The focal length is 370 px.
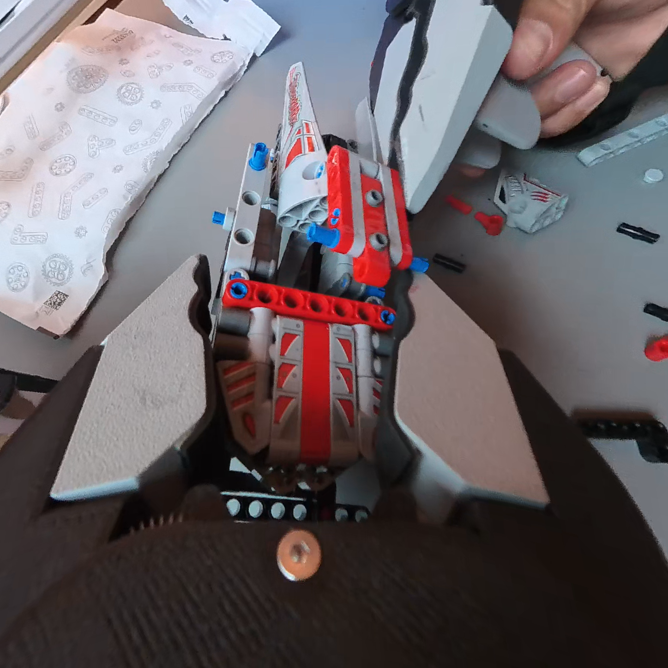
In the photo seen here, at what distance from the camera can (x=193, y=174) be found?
238 mm

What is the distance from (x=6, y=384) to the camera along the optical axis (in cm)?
13.9

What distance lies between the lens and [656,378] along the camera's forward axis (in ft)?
0.57

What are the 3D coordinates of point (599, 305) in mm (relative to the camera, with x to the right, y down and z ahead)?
(123, -15, 185)

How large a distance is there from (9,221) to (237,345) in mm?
229

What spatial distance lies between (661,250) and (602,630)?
200 millimetres

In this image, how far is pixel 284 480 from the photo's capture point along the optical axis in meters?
0.10

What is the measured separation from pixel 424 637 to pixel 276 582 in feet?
0.06

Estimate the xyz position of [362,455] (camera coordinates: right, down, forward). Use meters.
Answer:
(0.007, 0.031, 0.102)

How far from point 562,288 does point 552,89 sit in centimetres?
9.0

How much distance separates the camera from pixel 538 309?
187 mm

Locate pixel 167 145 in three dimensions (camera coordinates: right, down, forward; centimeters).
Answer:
(-11.6, -13.1, 23.5)

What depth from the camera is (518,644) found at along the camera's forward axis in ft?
0.16

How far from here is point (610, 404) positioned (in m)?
0.17

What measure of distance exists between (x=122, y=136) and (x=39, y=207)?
0.239ft

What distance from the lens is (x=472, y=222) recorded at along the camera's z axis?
0.20 metres

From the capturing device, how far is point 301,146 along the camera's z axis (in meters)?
0.12
